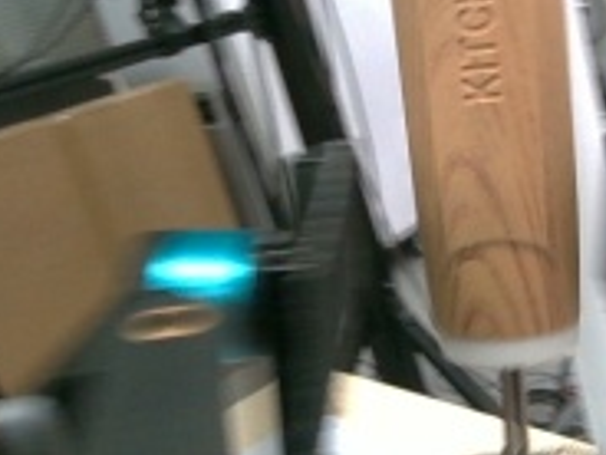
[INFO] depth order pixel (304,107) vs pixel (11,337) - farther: pixel (11,337)
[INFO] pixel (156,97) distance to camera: 6.8 feet
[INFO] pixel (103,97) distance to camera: 7.0 feet
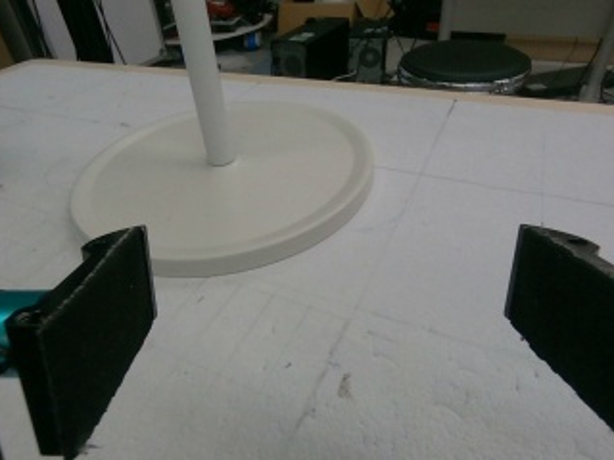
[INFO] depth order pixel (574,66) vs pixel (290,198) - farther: pixel (574,66)
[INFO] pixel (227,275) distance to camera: 0.7 feet
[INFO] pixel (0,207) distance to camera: 0.9 feet
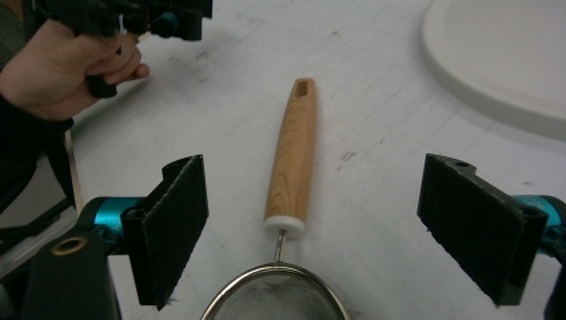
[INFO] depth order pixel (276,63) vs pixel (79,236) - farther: pixel (276,63)
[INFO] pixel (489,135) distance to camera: 0.5 feet
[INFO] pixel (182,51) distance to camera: 1.2 feet
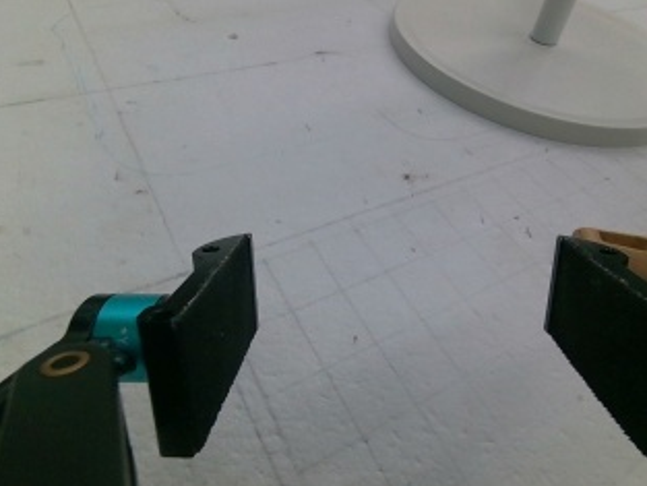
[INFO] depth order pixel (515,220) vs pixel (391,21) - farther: pixel (391,21)
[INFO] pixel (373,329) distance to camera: 0.5 feet
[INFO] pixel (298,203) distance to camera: 0.6 feet
